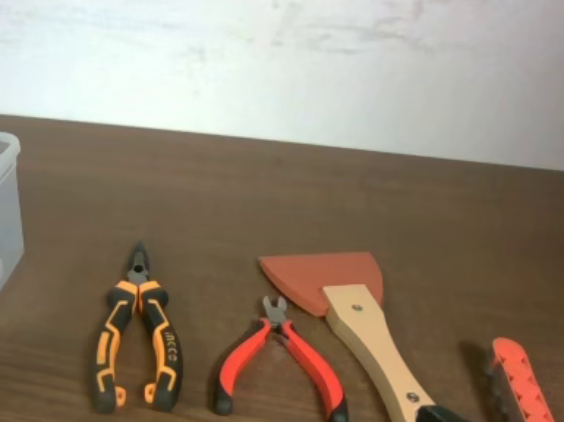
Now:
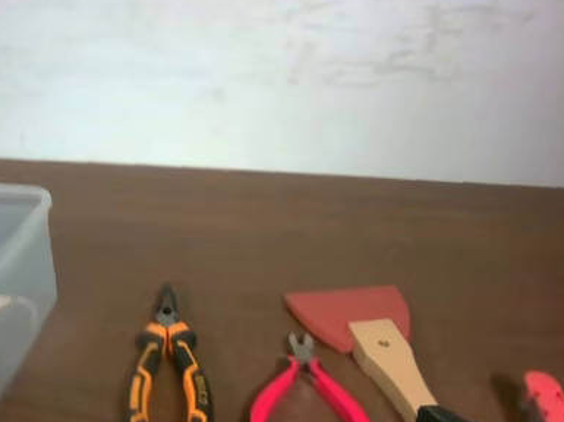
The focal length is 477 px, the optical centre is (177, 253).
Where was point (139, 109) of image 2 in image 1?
[118, 65]
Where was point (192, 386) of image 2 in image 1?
[162, 343]
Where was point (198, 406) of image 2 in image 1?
[167, 363]
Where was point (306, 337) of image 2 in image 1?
[280, 300]
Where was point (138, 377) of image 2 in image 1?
[106, 333]
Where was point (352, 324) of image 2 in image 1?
[326, 288]
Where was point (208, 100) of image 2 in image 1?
[190, 59]
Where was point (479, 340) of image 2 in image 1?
[449, 308]
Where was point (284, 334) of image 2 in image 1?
[258, 296]
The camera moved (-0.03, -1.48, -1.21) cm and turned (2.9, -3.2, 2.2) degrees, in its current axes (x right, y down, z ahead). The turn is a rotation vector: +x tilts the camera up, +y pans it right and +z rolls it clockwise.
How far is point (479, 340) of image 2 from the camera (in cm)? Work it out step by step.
Match in image 1: (449, 308)
Lens distortion: small
Corrected for the turn = (449, 308) rotated by (-2.9, 3.2, -2.2) degrees = (490, 323)
Disparity in y = 323 - 340 = -17 px
Pixels from centre = 323 - 253 = 70 px
Depth = (focal length * move down - pixels from centre * move ahead) / disparity = (477 * (-1.48) - 70 * (-1.21)) / (-17) = (-705.96 - (-84.7)) / (-17) = -621.26 / (-17) = 36.5 cm
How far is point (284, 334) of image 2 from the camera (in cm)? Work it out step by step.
Match in image 1: (258, 296)
Lens distortion: small
Corrected for the turn = (258, 296) rotated by (-2.9, 3.2, -2.2) degrees = (288, 317)
Disparity in y = 317 - 334 = -17 px
Pixels from centre = 317 - 253 = 64 px
Depth = (focal length * move down - pixels from centre * move ahead) / disparity = (477 * (-1.48) - 64 * (-1.21)) / (-17) = (-705.96 - (-77.44)) / (-17) = -628.52 / (-17) = 37.0 cm
